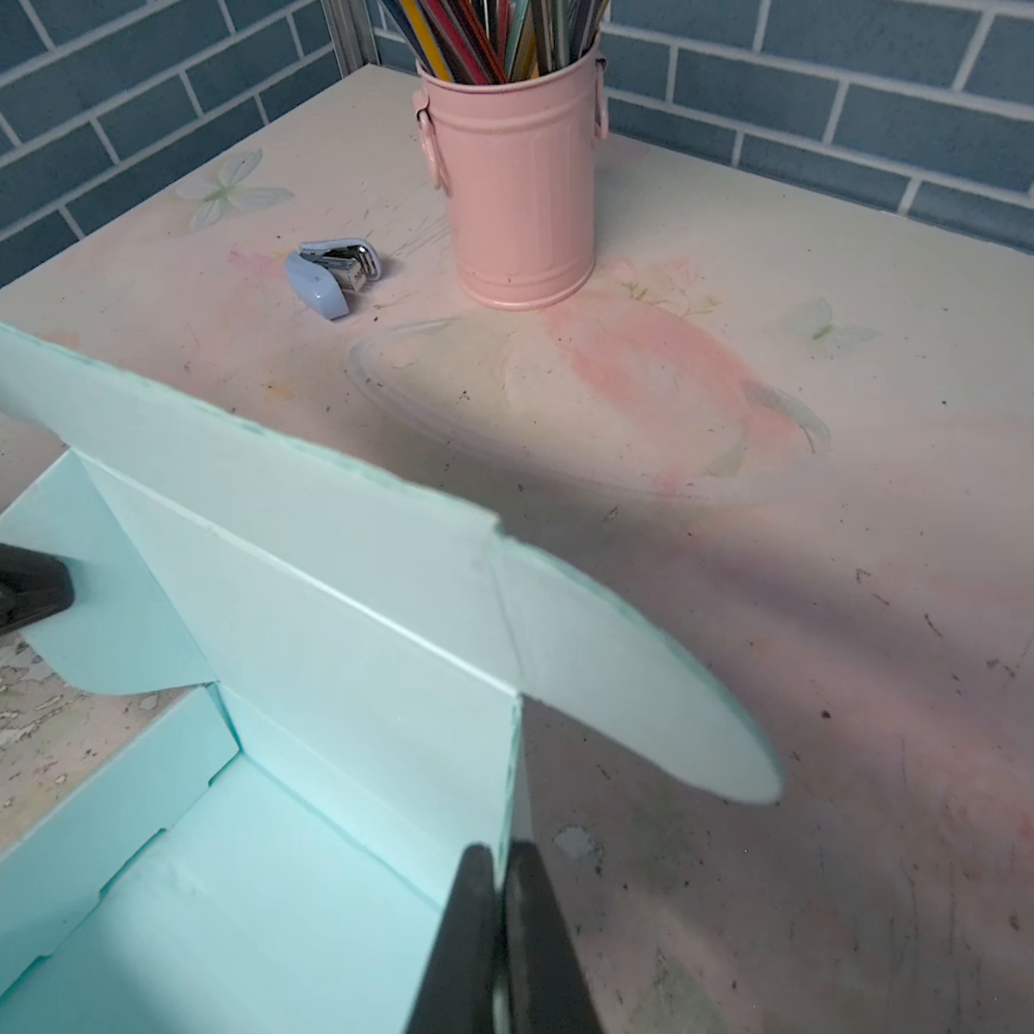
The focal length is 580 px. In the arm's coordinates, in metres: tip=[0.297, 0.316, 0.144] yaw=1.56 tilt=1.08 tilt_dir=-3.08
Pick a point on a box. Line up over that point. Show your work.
Box: pixel (228, 892)
Going straight down, the gripper lands at: (538, 929)
Gap right in the picture ≈ -0.113 m
Gap up in the picture ≈ 0.012 m
Picture right, in the arm's axes = (cos(yaw), sin(yaw)) = (cos(1.56), sin(1.56)) = (0.011, 1.000)
Picture up, in the arm's axes = (-sin(yaw), cos(yaw)) = (-1.000, 0.011)
Move = gap right × picture right + gap up × picture up = -0.113 × (0.011, 1.000) + 0.012 × (-1.000, 0.011) = (-0.013, -0.113) m
Target = tip + move = (0.297, 0.316) + (-0.013, -0.113) = (0.284, 0.203) m
Distance to move = √((-0.013)² + (-0.113)²) = 0.114 m
Lined up to begin with (within 0.02 m)? 0.114 ≥ 0.02, so no
